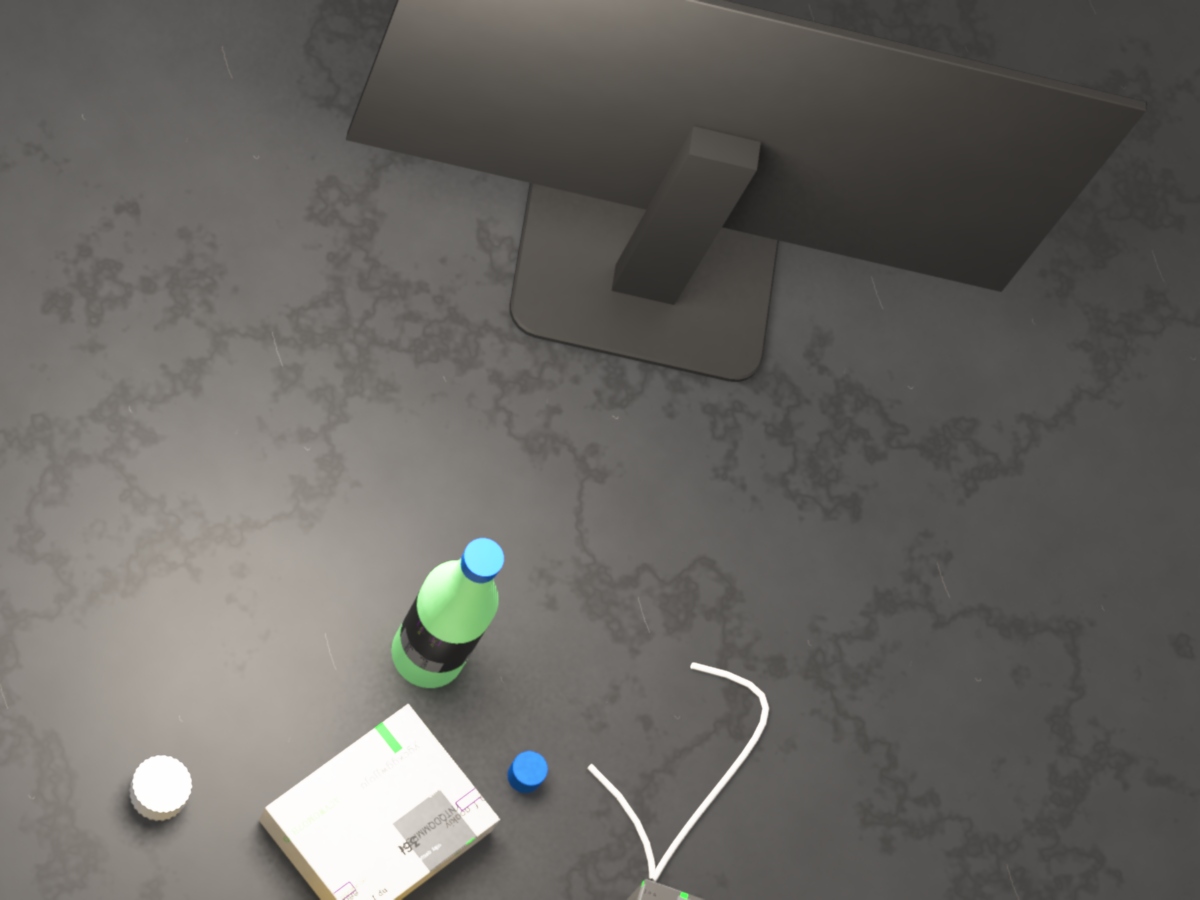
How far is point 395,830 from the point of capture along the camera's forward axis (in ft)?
9.990

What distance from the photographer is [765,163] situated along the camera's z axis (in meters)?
3.094

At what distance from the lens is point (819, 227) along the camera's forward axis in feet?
10.443

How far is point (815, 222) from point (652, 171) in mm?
145

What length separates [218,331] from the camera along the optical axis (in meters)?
3.203

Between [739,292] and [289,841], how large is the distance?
24.97 inches

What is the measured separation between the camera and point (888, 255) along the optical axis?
126.45 inches

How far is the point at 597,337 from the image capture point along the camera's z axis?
128.63 inches

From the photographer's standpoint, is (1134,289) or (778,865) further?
(1134,289)

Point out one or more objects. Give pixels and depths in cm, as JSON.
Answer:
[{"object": "monitor", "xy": [727, 149], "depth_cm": 305.0}]

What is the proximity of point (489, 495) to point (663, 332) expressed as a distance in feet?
0.700

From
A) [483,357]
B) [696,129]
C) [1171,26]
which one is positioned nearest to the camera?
[696,129]

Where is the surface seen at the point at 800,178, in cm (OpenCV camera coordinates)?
(16.0, -21.7, 310.9)

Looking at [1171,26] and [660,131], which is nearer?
[660,131]

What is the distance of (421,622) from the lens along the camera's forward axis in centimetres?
302.9

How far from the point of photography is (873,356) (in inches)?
131.12

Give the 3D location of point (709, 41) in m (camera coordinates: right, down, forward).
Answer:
(0.082, -0.307, 2.928)

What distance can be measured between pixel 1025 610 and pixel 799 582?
0.197 metres
